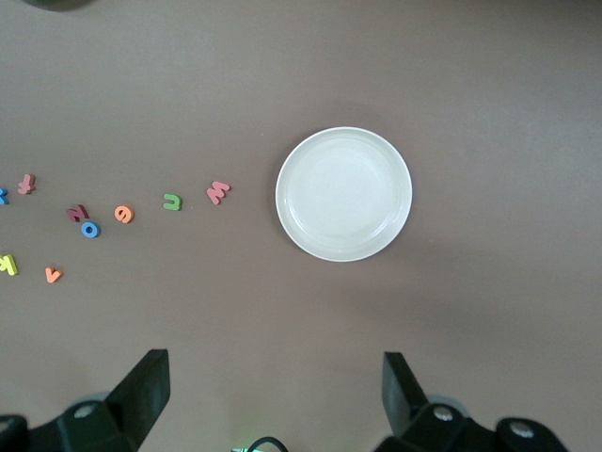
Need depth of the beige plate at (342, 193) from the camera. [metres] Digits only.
0.548
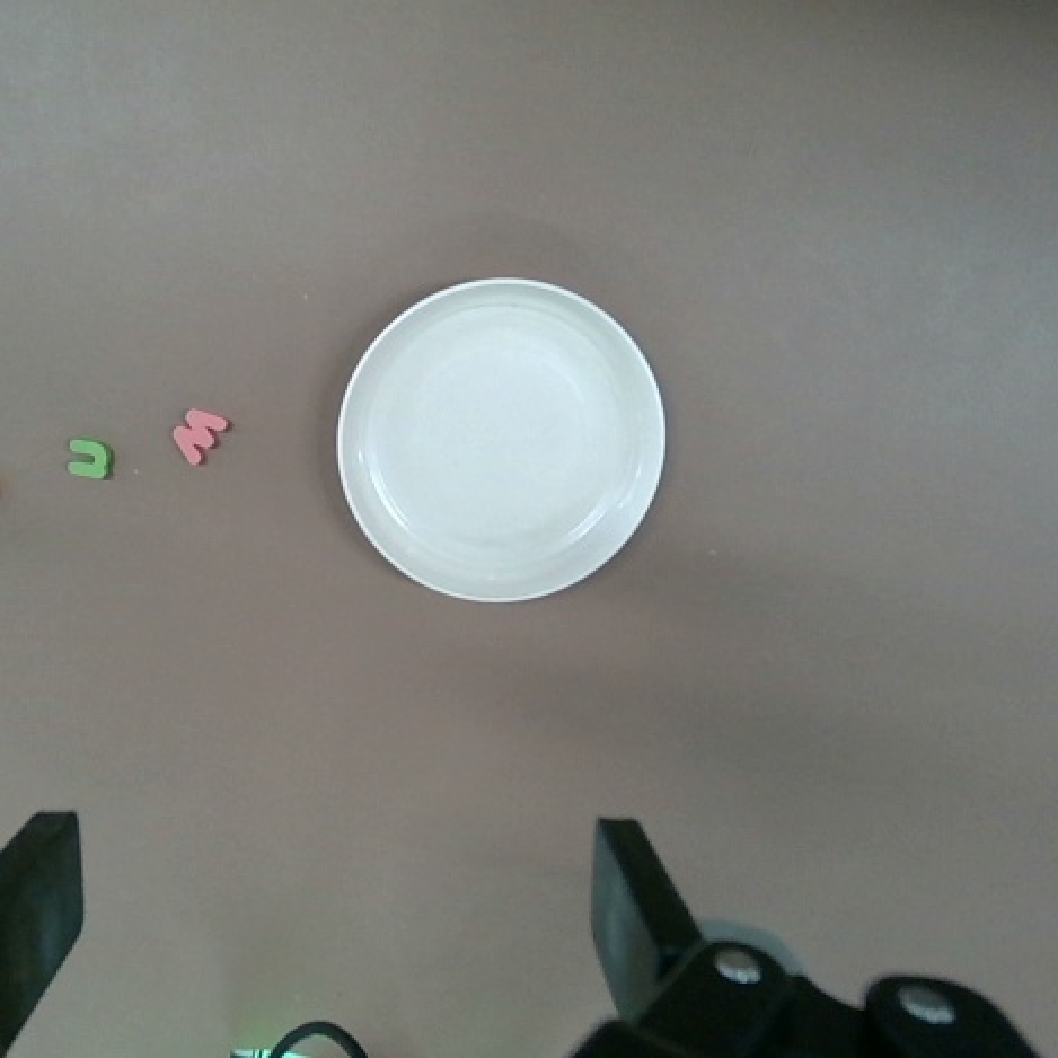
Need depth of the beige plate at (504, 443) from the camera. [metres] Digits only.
0.548
